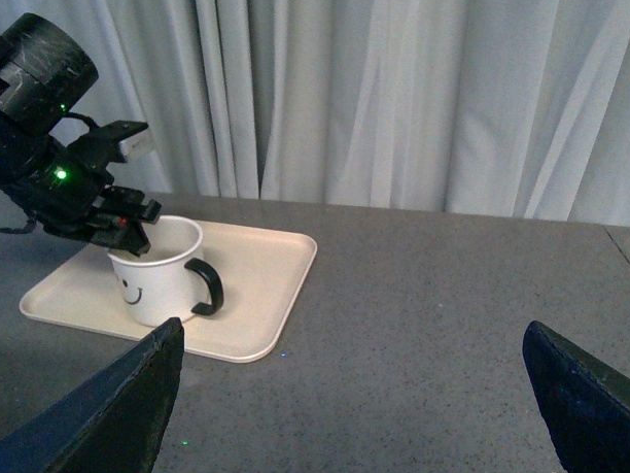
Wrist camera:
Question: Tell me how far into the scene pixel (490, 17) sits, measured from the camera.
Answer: About 47.6 centimeters.

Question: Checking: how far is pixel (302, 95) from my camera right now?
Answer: About 59.6 centimeters.

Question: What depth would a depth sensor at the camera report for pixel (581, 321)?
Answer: About 43.9 centimeters.

